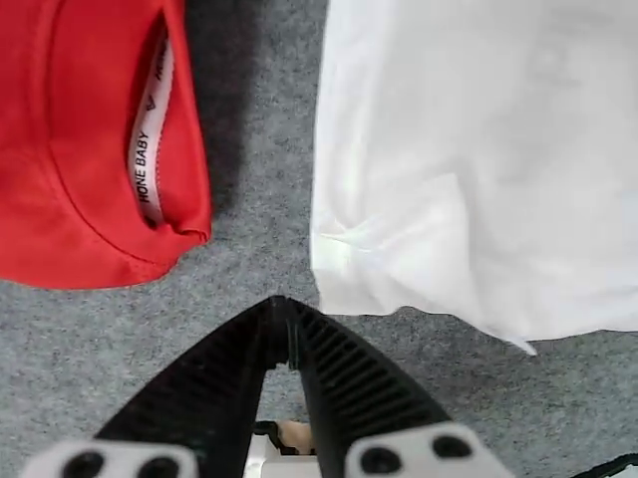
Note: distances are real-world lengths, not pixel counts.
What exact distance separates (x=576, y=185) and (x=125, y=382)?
0.23m

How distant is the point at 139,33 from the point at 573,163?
0.15m

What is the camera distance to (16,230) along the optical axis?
15.6cm

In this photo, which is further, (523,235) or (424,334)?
(424,334)

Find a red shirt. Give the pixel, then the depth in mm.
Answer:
[81,139], 135 mm

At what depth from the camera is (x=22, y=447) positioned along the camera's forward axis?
0.26 meters

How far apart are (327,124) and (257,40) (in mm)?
37

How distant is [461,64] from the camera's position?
0.500 ft

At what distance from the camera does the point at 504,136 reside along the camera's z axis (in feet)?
0.54

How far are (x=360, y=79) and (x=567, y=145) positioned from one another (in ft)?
0.27

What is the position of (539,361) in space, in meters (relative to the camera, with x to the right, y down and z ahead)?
(0.116, 0.063, 0.227)

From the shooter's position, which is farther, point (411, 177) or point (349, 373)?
point (411, 177)

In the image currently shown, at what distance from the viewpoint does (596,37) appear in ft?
0.49

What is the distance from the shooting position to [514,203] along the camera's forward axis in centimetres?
17.8

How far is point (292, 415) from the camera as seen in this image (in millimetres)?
248

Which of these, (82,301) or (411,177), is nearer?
(411,177)

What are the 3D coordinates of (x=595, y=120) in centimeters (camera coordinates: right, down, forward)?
(10.3, -4.1, 16.3)

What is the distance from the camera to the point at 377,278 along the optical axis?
19.1 centimetres
